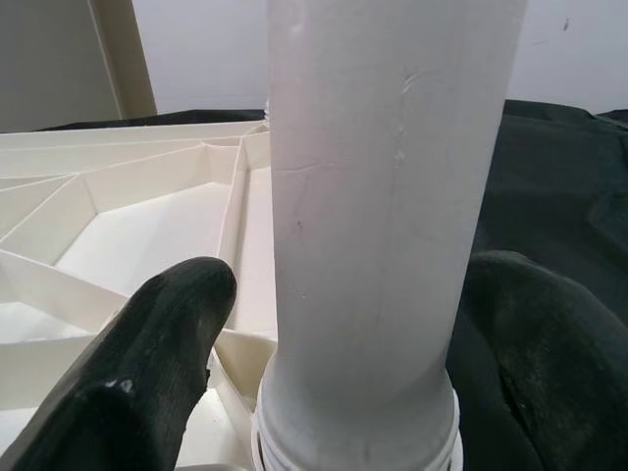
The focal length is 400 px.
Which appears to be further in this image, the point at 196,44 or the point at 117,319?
the point at 196,44

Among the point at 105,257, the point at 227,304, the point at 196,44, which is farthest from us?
the point at 196,44

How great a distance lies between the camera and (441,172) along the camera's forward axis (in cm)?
5.6

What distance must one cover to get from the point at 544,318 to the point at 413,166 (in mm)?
39

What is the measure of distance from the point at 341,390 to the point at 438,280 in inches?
1.02

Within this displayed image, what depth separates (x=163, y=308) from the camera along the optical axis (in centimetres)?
7.0

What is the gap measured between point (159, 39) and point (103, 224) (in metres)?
0.28

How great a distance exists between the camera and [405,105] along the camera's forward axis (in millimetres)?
51

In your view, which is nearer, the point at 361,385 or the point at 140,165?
the point at 361,385

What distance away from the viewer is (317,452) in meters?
0.08

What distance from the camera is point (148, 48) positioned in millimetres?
448

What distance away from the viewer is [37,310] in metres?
0.18

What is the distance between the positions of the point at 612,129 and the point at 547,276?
44.6 cm

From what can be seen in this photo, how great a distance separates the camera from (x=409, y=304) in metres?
0.06

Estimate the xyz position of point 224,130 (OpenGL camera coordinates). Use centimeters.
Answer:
(-7.0, 7.9, -31.8)

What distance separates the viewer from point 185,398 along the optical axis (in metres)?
0.07

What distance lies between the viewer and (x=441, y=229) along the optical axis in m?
0.06

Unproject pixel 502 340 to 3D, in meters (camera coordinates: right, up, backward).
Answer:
(0.036, -0.021, -0.076)

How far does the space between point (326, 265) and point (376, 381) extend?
0.02 metres

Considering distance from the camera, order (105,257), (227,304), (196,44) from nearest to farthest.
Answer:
(227,304) → (105,257) → (196,44)

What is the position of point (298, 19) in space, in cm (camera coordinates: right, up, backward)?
(-0.2, 2.6, -5.0)

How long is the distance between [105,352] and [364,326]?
0.133ft

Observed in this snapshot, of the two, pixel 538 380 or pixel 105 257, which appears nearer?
pixel 538 380
